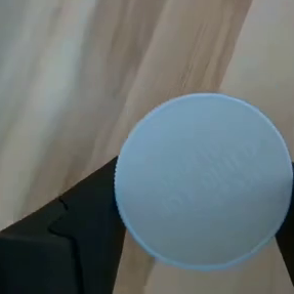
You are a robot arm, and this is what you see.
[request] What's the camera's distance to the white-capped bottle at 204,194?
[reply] It's roughly 0.082 m from the lens.
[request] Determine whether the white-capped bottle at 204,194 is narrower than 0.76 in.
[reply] No.
